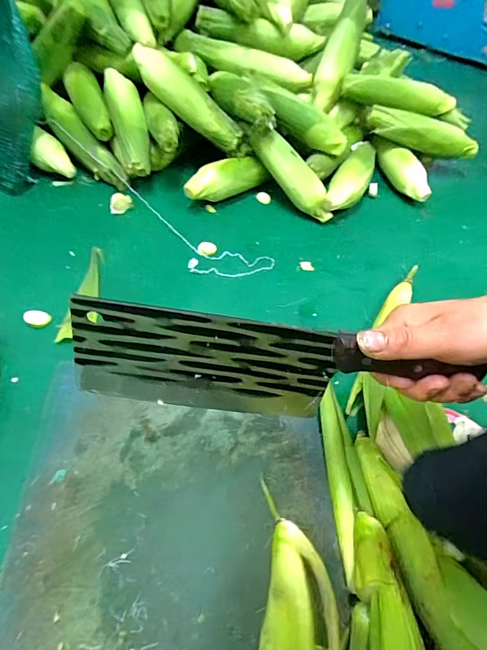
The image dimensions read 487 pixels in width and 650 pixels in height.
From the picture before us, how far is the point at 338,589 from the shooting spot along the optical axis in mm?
363

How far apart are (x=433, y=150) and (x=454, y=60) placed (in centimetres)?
69.2

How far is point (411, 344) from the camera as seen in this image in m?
0.26

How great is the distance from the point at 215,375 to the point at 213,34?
2.302ft

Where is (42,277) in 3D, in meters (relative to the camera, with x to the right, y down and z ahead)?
(-0.294, -0.069, 0.568)

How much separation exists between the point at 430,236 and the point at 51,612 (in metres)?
0.74

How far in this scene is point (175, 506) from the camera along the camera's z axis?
1.288 feet

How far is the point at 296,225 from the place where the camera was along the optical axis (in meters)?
0.67

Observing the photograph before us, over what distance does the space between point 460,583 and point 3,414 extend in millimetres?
481

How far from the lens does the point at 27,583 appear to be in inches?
13.54

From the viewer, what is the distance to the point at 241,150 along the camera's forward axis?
26.61 inches

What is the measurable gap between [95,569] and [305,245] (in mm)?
518

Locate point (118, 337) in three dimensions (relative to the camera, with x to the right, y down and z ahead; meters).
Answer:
(-0.086, 0.009, 0.269)

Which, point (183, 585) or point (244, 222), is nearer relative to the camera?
point (183, 585)

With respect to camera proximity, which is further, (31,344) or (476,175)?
(476,175)

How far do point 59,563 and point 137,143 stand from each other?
59.0 cm

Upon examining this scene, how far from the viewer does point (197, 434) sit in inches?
17.08

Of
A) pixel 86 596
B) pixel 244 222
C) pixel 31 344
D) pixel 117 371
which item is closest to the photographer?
pixel 117 371

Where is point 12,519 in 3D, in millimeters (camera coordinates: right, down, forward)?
(-226, 190, 381)

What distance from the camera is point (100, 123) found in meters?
0.69

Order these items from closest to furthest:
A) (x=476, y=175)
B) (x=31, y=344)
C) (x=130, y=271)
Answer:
(x=31, y=344)
(x=130, y=271)
(x=476, y=175)

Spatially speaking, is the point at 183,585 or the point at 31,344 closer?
the point at 183,585

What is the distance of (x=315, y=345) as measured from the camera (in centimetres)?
27.7
